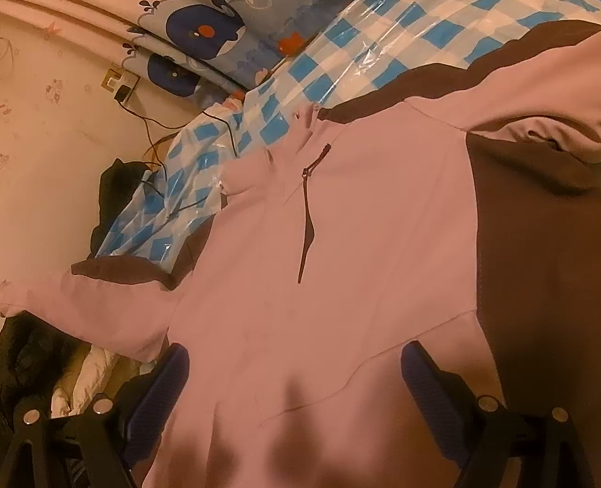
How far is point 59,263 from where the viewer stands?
698 mm

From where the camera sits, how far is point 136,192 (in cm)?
61.2

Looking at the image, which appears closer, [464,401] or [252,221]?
[464,401]

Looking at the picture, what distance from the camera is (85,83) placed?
0.803 meters

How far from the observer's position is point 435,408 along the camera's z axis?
76mm

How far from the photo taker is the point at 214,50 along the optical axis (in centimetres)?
71.1

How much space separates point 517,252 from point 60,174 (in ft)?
4.202

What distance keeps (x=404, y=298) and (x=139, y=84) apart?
46.72 inches

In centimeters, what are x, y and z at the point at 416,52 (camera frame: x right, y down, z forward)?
(16.5, -27.9, 31.8)

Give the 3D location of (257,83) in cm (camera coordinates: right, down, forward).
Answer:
(-13.3, -51.2, 80.3)

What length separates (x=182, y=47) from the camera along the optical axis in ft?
2.224

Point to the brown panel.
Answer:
[549, 283]

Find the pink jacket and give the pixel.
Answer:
(340, 247)

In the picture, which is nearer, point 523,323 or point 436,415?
point 436,415

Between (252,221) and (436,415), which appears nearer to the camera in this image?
(436,415)

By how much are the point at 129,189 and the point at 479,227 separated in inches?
30.02

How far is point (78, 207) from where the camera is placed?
0.835 metres

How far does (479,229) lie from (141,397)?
0.171 meters

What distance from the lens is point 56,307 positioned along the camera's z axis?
0.358 m
